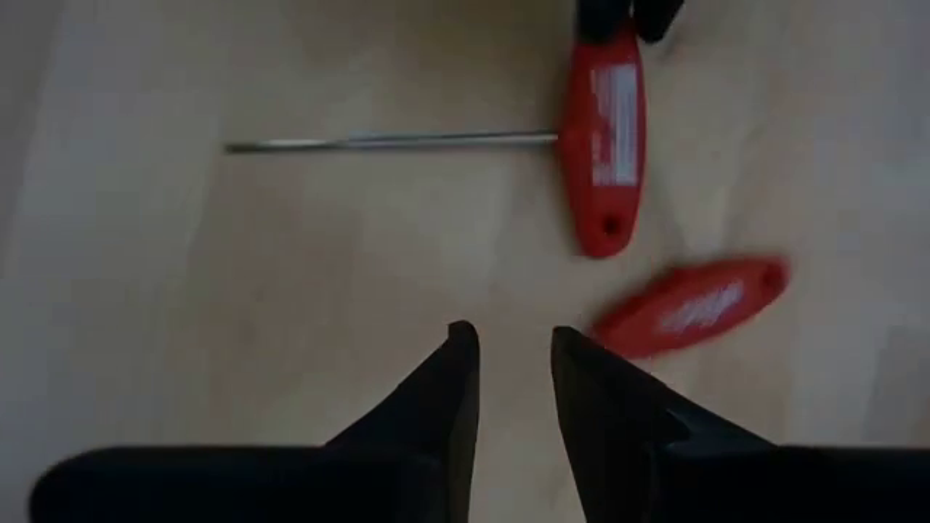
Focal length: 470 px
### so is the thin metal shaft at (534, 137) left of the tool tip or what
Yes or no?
no

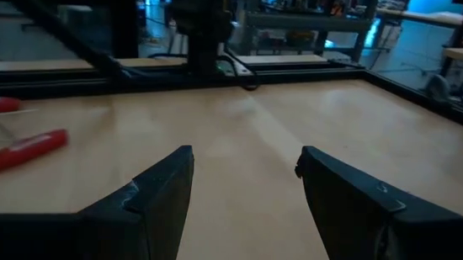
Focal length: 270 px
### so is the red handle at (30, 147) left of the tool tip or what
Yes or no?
yes

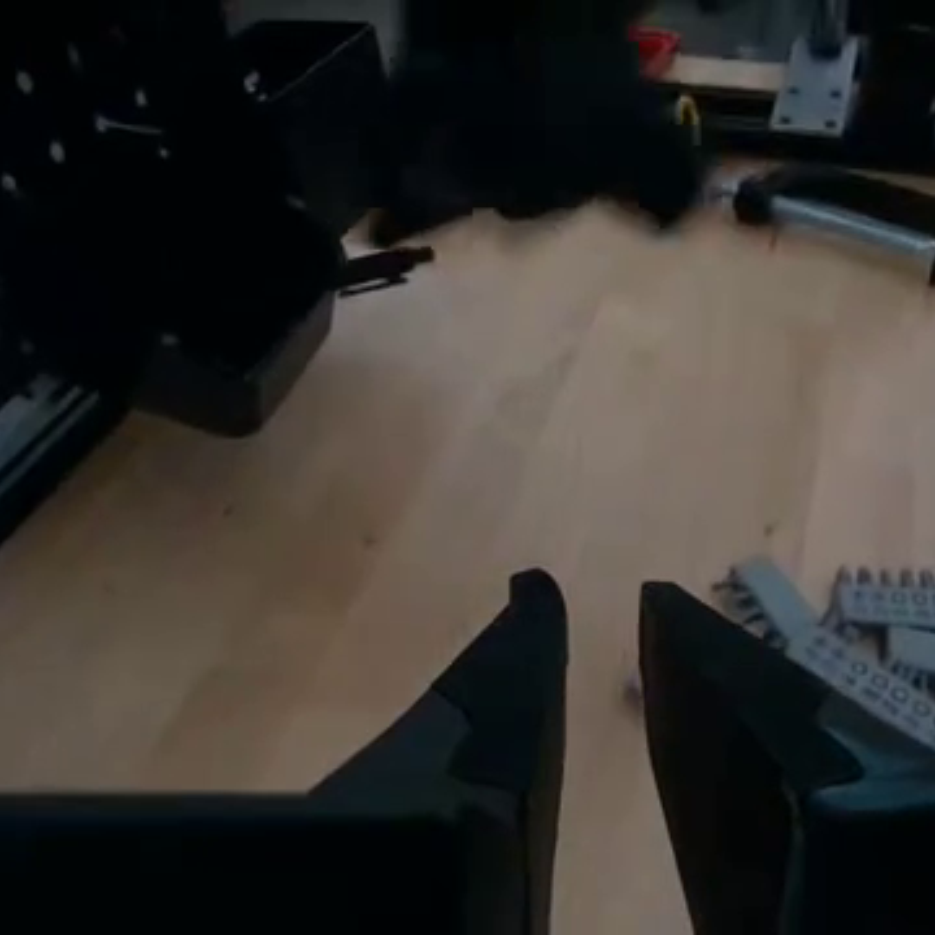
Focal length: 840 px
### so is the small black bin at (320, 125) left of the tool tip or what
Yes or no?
yes

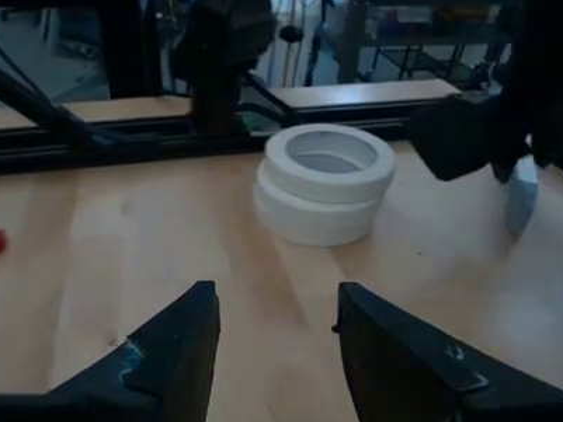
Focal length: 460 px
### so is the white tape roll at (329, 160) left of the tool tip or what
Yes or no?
no

